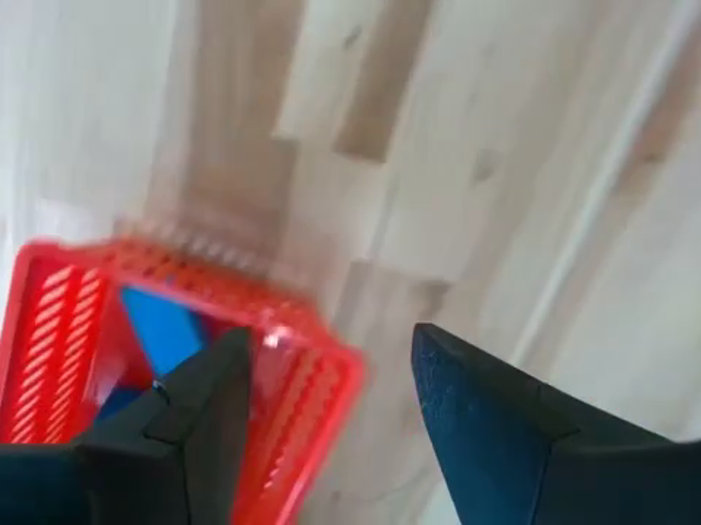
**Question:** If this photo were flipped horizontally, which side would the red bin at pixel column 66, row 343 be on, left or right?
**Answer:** right

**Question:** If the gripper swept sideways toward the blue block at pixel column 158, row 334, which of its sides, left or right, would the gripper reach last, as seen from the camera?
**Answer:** left

